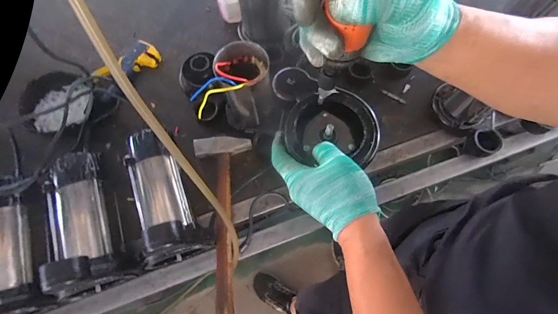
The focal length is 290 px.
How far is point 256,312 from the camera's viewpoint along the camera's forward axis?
1.185 metres

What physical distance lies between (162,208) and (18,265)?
22.2 cm

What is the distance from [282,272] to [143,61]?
92.5 centimetres

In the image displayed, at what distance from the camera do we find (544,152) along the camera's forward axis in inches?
21.14

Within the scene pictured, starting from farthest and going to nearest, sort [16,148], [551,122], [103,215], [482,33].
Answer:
[16,148] → [103,215] → [551,122] → [482,33]

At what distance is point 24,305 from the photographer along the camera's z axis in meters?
0.426

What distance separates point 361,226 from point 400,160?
34.4 cm

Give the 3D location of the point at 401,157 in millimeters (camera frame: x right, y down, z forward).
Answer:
(252, 1, 597)

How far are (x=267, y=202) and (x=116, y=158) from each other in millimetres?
329

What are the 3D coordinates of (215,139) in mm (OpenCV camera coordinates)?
(-125, -35, 574)

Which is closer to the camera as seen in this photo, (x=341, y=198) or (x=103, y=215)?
(x=341, y=198)

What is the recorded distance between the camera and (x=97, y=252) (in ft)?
1.531

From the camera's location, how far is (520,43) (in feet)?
0.834

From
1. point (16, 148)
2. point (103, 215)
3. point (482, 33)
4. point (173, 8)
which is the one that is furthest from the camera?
point (173, 8)

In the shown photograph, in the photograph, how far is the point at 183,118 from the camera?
625 millimetres

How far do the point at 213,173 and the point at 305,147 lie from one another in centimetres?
29.8

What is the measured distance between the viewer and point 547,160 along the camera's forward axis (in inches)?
21.08

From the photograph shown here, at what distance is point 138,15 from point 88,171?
0.446 meters

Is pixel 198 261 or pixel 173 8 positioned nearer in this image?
pixel 198 261

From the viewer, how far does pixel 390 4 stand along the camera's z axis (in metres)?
0.170

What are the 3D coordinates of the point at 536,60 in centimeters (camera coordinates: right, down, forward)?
(23.1, -8.7, 26.0)

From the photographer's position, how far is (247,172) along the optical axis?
0.585m

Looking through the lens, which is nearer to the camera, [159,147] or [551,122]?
[551,122]
